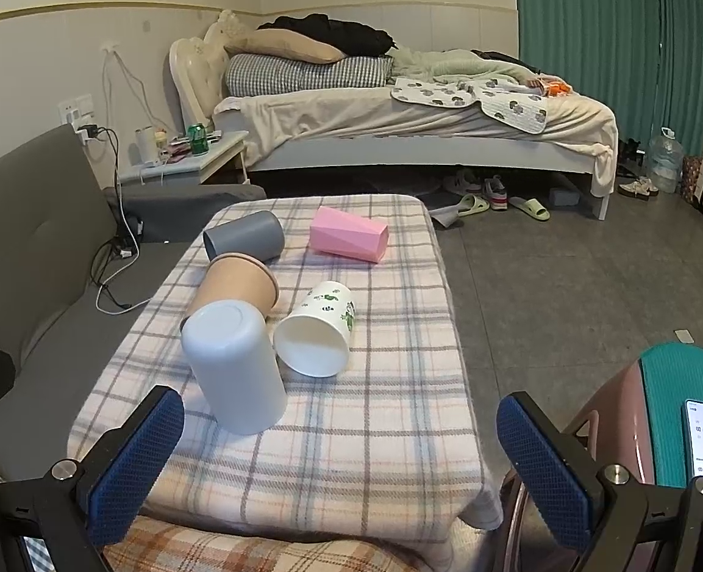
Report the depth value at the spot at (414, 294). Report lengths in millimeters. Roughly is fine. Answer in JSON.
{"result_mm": 447}
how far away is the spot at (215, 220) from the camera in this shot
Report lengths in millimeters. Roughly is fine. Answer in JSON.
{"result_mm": 672}
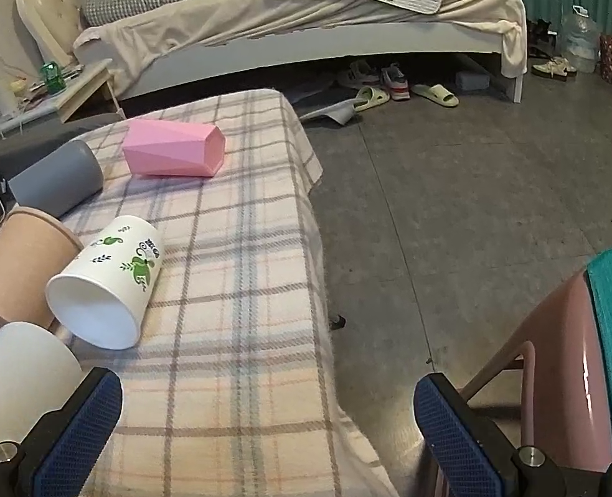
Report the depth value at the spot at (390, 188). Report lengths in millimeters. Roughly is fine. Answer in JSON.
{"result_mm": 1167}
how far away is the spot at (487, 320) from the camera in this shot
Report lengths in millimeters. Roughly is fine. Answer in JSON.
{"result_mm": 798}
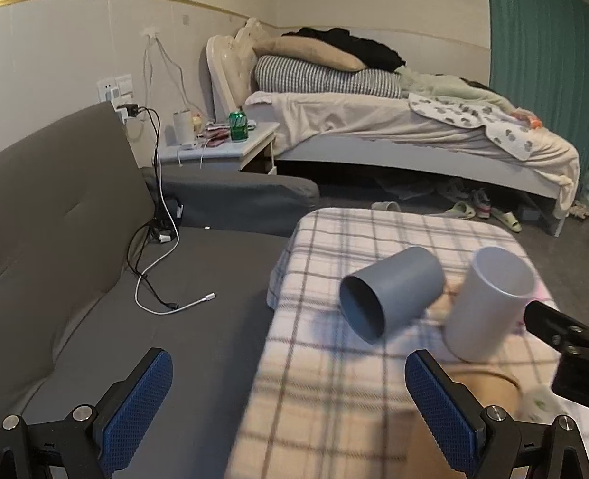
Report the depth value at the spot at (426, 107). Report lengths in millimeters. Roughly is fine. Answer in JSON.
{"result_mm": 1276}
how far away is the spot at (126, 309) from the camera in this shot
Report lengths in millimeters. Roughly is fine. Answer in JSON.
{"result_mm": 580}
